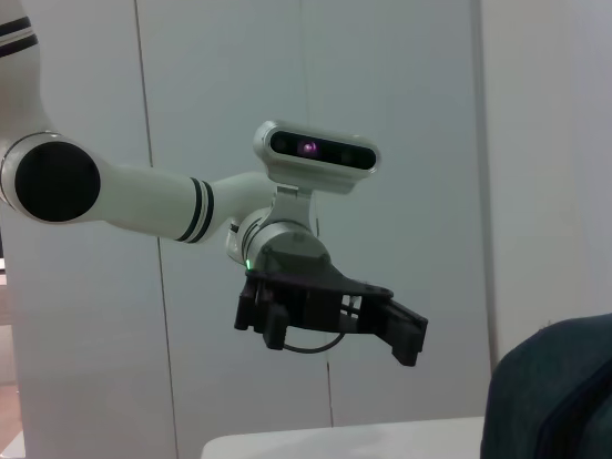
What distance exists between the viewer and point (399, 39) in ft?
4.67

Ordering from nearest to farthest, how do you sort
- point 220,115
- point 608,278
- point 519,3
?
point 608,278, point 519,3, point 220,115

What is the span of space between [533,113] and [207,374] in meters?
0.89

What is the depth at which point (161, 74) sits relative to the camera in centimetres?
148.2

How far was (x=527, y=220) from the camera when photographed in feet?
3.99

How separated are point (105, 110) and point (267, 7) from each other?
0.43m

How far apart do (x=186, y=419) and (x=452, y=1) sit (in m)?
1.09

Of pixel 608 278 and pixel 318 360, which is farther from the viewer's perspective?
pixel 318 360

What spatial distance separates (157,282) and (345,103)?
57.8 cm

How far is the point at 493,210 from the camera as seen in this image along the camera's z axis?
54.83 inches

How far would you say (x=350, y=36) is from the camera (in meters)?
1.44

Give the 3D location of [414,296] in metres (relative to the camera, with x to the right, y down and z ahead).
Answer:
(0.233, 0.145, 1.452)

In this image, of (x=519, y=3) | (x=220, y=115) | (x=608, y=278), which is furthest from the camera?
(x=220, y=115)

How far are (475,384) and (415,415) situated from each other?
146 mm

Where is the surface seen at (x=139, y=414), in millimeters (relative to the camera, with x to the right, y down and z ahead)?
(-384, 425, 1553)

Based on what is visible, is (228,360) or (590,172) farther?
(228,360)

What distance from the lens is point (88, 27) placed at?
149.1 centimetres

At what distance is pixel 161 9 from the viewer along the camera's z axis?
1.47m

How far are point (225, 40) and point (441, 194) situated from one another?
576 mm

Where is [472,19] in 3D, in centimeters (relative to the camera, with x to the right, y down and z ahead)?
(34.6, -43.7, 140.5)

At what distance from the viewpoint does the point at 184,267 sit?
1506 mm

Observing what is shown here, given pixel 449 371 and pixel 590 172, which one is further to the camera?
pixel 449 371

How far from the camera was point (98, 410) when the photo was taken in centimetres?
156.3
